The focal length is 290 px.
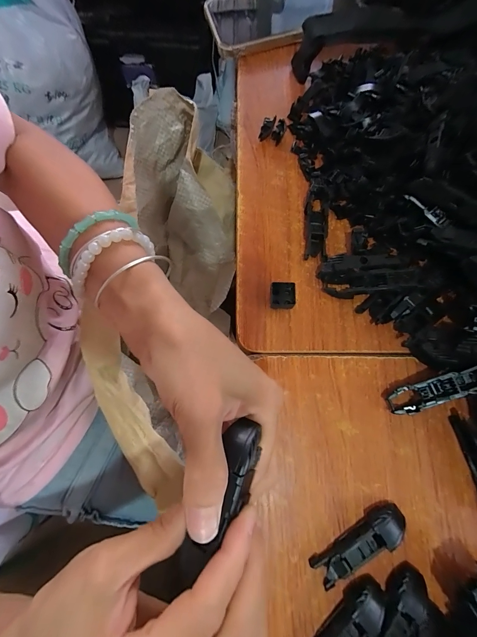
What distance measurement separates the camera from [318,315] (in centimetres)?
25.3

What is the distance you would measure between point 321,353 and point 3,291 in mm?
248

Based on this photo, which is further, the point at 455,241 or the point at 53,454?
the point at 53,454

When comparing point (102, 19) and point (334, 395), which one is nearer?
point (334, 395)

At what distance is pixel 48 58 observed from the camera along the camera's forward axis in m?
0.704

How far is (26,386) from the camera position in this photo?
0.872 feet

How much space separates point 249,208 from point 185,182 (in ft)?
0.322

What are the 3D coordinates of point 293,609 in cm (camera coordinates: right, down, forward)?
(3.8, 20.0, 20.2)

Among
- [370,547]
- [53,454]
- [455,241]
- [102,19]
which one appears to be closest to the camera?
[370,547]

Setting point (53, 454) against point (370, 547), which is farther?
point (53, 454)

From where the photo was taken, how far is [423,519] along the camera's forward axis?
21.3 centimetres

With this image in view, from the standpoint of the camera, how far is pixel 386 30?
0.290 metres

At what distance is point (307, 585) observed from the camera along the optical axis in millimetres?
205

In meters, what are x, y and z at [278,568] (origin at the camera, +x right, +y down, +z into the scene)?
(0.028, 0.175, 0.205)

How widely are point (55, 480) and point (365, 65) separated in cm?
52.7

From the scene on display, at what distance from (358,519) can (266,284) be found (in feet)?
0.632

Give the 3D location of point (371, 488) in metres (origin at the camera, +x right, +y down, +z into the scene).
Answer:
(0.099, 0.127, 0.219)

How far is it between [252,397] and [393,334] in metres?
0.159

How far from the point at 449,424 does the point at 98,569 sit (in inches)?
9.86

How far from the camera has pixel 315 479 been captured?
221 mm

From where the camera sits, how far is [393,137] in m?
0.242

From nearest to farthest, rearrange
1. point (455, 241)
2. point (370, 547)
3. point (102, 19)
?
point (370, 547) → point (455, 241) → point (102, 19)

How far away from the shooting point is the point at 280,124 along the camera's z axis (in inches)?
11.45
